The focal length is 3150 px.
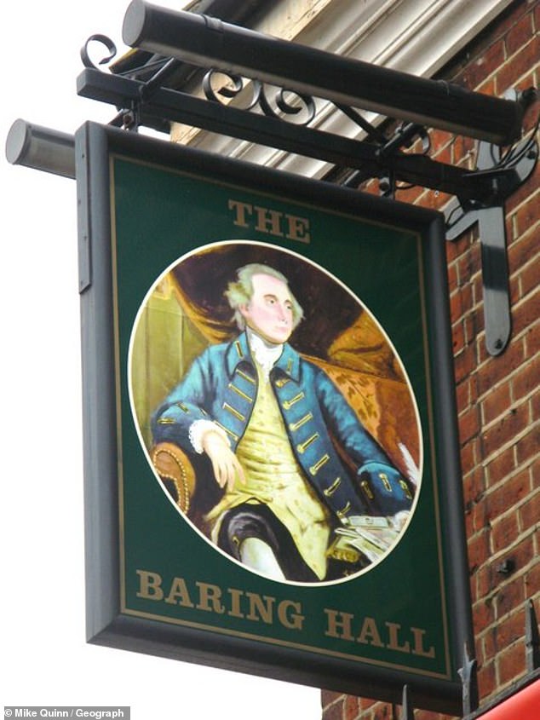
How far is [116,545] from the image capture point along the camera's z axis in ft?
25.0

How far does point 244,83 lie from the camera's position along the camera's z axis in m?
11.3

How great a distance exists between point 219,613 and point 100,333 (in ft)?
2.63

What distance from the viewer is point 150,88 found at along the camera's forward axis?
8.86m

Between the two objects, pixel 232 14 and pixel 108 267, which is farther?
pixel 232 14

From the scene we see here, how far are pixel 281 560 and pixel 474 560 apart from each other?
50.7 inches

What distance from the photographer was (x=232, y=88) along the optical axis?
9414mm

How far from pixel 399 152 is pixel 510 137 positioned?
337 millimetres

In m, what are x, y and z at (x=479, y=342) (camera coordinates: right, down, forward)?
(0.63, -0.05, 9.52)

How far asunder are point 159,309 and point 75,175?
0.77 metres

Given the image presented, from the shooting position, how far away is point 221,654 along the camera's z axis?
25.0 feet

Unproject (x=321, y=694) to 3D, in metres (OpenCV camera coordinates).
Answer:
(0.17, 1.10, 10.41)

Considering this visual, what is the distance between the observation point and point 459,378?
379 inches

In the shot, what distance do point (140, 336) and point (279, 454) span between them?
475mm

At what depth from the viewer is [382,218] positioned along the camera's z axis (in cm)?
897

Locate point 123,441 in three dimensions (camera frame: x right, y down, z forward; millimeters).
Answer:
(-364, 204, 7858)

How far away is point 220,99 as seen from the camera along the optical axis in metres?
11.6

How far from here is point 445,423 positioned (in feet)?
28.3

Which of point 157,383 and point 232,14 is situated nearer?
point 157,383

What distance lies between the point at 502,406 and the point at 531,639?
2473 mm
